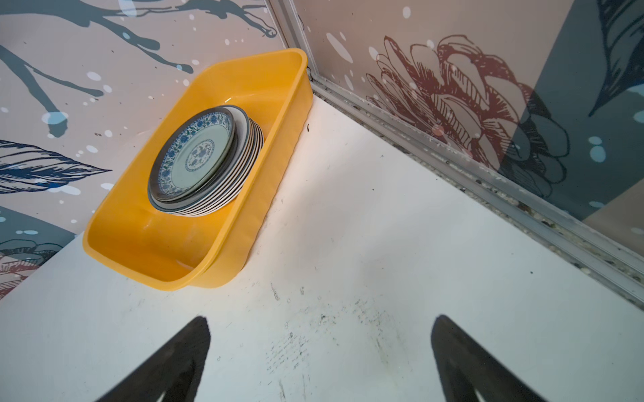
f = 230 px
Relative to my fingers, the shallow yellow-orange plastic bin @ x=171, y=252 is on my left.
The approach depth from the fingertips to the shallow yellow-orange plastic bin is about 203 millimeters.
